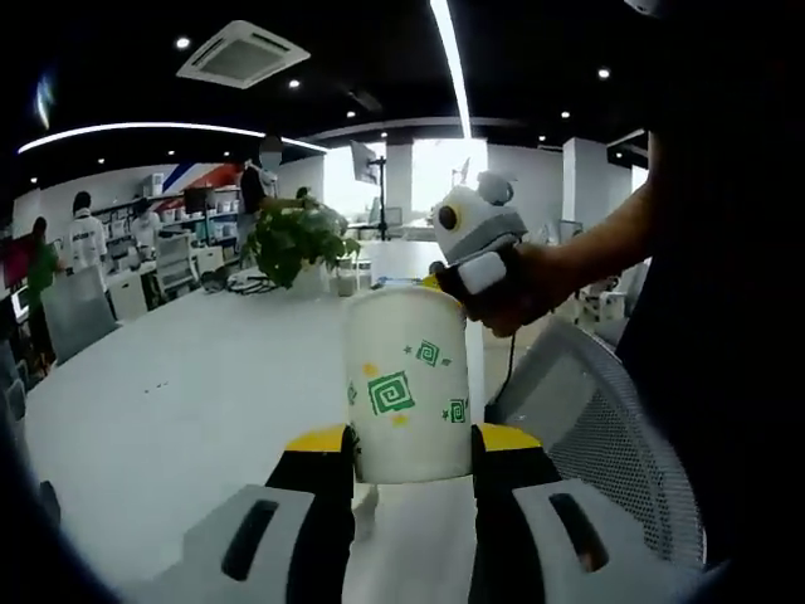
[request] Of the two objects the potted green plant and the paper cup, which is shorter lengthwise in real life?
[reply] paper cup
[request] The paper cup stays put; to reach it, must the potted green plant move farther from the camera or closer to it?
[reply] closer
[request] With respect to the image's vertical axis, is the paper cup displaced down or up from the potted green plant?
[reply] down
